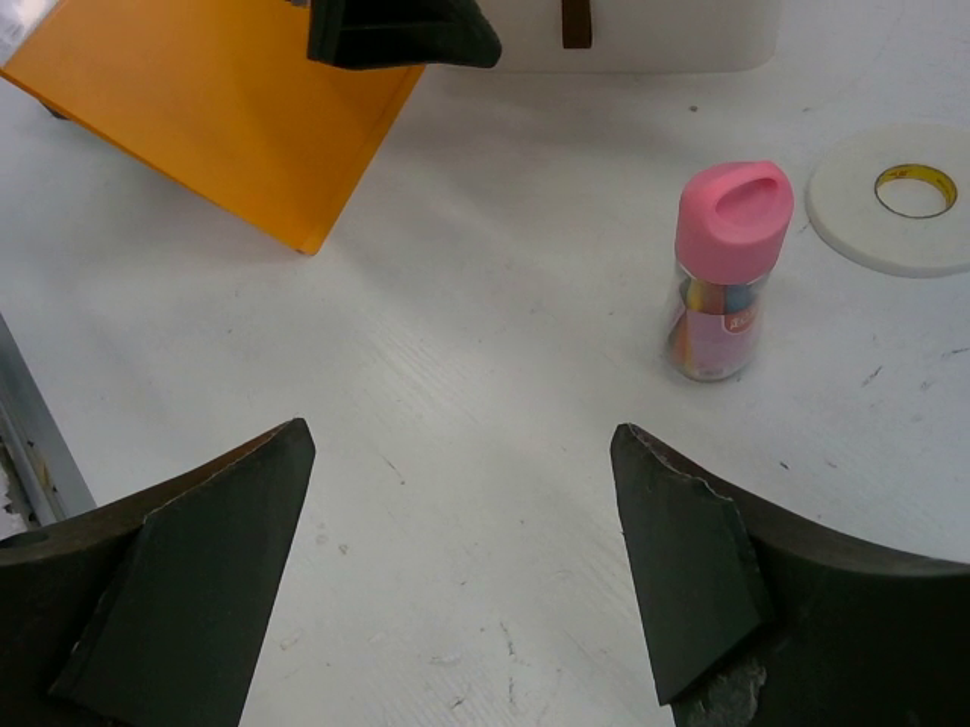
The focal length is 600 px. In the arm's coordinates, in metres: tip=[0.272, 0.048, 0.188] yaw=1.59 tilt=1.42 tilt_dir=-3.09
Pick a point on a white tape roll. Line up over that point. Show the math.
White tape roll: pixel (873, 235)
Going straight down, the gripper lands at: (542, 577)
Error right in the picture ≈ 0.199 m
Error up in the picture ≈ 0.177 m
Picture right, in the arm's axes = (cos(yaw), sin(yaw)) = (cos(1.59), sin(1.59)) = (-0.019, 1.000)
Picture up, in the arm's axes = (-sin(yaw), cos(yaw)) = (-1.000, -0.019)
Move = error right × picture right + error up × picture up = 0.199 × (-0.019, 1.000) + 0.177 × (-1.000, -0.019) = (-0.181, 0.196) m
Target = tip + move = (0.272, 0.048) + (-0.181, 0.196) = (0.091, 0.244) m
Length of the move = √((-0.181)² + 0.196²) = 0.267 m
Lined up already (within 0.02 m)? 0.267 ≥ 0.02, so no
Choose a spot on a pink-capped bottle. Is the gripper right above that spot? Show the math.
Pink-capped bottle: pixel (738, 203)
Going straight down, the gripper lands at: (542, 577)
Error right in the picture ≈ 0.094 m
Error up in the picture ≈ 0.106 m
Picture right, in the arm's axes = (cos(yaw), sin(yaw)) = (cos(1.59), sin(1.59)) = (-0.019, 1.000)
Picture up, in the arm's axes = (-sin(yaw), cos(yaw)) = (-1.000, -0.019)
Move = error right × picture right + error up × picture up = 0.094 × (-0.019, 1.000) + 0.106 × (-1.000, -0.019) = (-0.108, 0.092) m
Target = tip + move = (0.272, 0.048) + (-0.108, 0.092) = (0.164, 0.140) m
Length of the move = √((-0.108)² + 0.092²) = 0.142 m
Lined up (within 0.02 m)? 0.142 ≥ 0.02, so no
